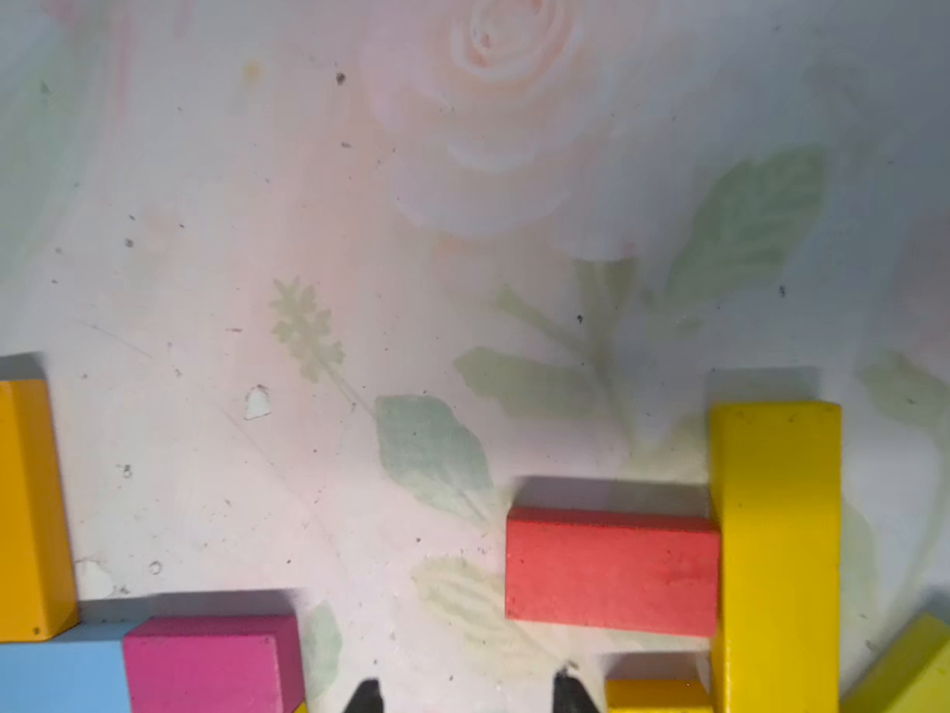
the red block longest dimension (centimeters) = 6.0
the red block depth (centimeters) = 15.2
